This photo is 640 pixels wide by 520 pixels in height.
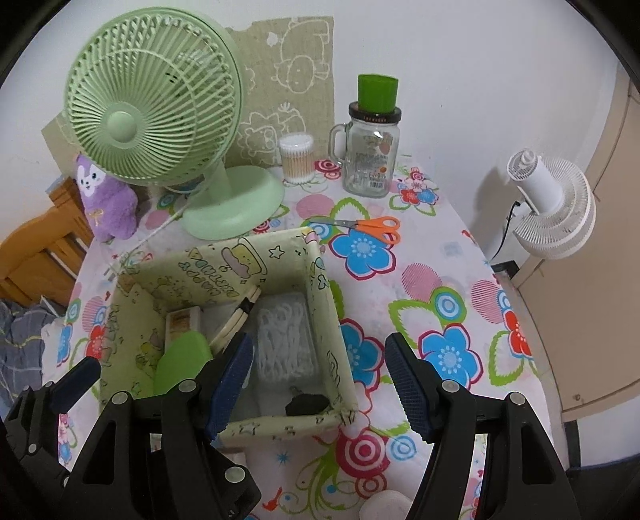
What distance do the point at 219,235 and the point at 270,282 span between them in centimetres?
14.9

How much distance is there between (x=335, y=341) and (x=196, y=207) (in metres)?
0.32

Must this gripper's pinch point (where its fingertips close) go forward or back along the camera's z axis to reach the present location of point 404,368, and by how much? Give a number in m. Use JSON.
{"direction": "back", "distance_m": 0.037}

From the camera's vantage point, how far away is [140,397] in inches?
6.31

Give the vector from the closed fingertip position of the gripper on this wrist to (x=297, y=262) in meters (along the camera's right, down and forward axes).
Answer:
(-0.020, -0.047, 0.097)

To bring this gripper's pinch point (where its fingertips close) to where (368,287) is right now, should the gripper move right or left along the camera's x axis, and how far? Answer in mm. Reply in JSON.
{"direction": "right", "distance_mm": 57}

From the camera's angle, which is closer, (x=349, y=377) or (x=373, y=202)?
(x=349, y=377)

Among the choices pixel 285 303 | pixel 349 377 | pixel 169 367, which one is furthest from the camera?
pixel 285 303

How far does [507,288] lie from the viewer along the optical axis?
3.488 feet

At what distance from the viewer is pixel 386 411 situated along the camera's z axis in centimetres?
20.2

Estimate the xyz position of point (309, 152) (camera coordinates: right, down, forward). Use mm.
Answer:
(-14, -191, 354)

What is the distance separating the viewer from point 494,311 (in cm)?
25.0

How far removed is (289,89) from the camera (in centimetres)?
32.4

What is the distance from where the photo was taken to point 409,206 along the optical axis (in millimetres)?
357

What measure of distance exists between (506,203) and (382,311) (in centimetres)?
74.3

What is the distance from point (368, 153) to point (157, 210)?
38.9cm

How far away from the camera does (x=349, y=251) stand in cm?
31.0

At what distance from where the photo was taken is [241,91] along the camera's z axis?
0.16m

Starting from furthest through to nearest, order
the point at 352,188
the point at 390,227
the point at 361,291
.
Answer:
the point at 352,188 → the point at 390,227 → the point at 361,291

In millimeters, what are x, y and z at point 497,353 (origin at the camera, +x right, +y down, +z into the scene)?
(208, 92, 221)

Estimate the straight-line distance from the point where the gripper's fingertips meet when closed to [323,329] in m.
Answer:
0.04

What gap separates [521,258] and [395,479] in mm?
1359

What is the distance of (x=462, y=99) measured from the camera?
35.4cm

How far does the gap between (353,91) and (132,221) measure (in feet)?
1.51

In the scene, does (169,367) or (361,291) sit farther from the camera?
(361,291)

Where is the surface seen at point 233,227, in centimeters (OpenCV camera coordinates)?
(-12.1, -6.6, 33.3)

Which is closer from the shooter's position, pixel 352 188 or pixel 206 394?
pixel 206 394
